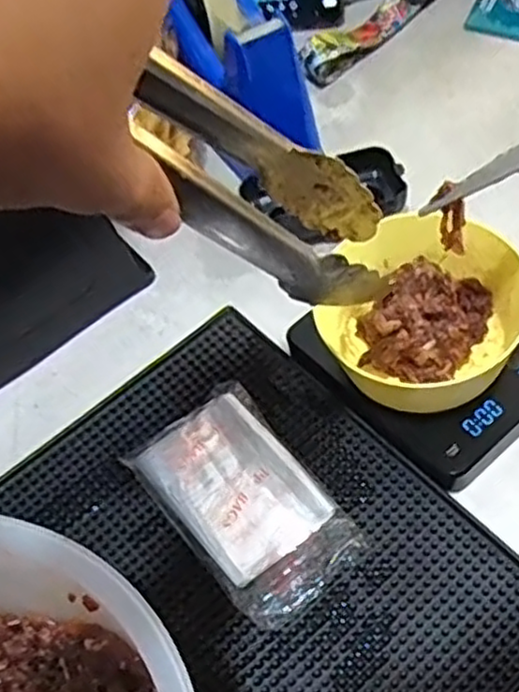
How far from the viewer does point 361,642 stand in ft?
1.083

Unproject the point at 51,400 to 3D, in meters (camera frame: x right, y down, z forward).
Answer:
(-0.126, 0.040, 0.470)

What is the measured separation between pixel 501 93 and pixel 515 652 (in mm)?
432

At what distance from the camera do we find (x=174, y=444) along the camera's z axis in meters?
0.414

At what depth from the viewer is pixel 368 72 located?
1.980 ft

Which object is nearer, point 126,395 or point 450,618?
point 450,618

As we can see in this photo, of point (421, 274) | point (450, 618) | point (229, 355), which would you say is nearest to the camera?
point (450, 618)

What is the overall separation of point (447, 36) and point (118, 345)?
14.68 inches

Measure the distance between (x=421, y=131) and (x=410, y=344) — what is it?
23.2 cm

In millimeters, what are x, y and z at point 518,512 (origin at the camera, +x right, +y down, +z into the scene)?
(144, 92, 355)

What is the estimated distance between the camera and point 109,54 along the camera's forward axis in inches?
5.98

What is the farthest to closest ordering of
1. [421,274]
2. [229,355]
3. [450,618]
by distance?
[229,355] → [421,274] → [450,618]

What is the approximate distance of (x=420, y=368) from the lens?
0.388 meters

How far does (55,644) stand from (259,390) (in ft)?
0.612

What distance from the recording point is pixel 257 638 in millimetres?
342

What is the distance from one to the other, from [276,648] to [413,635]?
7.2 centimetres

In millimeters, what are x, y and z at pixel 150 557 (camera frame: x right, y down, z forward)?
(-61, 122, 390)

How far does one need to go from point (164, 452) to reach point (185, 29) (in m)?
0.291

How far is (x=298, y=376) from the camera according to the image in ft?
1.437

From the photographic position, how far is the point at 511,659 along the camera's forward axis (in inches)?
12.05

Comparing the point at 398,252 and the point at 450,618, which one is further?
the point at 398,252

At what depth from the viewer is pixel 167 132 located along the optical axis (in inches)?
20.88
